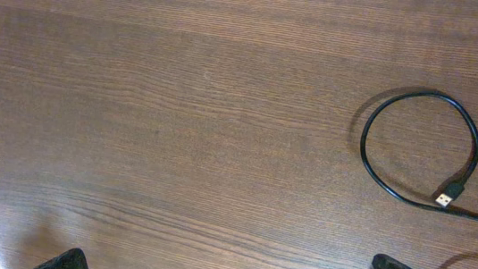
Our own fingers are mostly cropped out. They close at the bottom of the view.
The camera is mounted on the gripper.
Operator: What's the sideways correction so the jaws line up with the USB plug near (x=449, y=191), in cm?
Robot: From here, 26.0 centimetres to the right.
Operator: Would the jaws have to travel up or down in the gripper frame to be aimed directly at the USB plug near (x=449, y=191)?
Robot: It's down.
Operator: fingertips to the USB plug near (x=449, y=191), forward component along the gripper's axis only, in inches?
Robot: Something like 8.9 inches.
